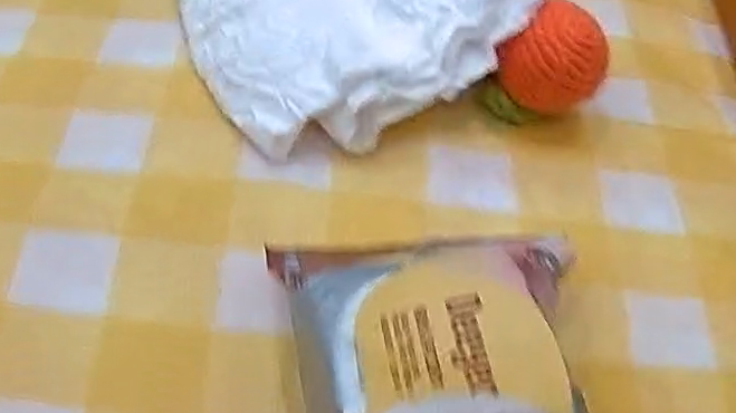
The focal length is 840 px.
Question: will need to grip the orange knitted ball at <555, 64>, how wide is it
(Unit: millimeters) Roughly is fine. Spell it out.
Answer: forty-two millimetres

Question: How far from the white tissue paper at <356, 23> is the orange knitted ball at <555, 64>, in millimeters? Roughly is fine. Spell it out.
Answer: seventy-three millimetres

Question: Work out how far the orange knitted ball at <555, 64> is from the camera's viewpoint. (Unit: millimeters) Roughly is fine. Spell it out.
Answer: two hundred ninety-two millimetres

